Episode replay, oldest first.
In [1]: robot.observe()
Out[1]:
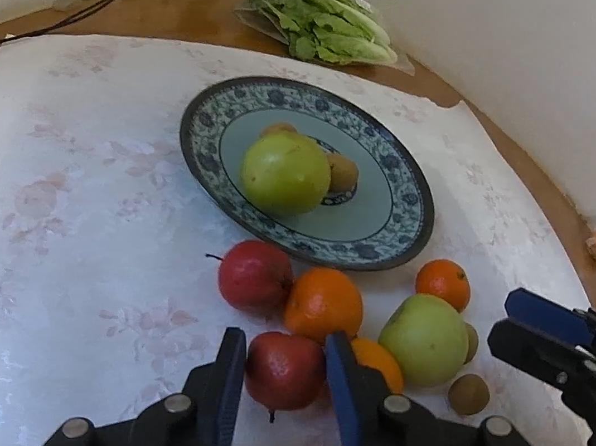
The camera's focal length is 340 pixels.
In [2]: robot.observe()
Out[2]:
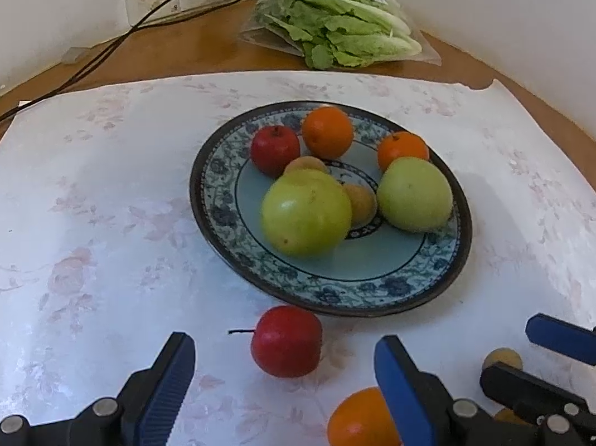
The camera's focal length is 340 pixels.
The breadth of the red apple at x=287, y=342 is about 28 millimeters.
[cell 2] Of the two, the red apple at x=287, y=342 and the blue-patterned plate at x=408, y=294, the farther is the blue-patterned plate.
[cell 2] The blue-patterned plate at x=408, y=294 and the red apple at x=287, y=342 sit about 73 millimeters from each other.
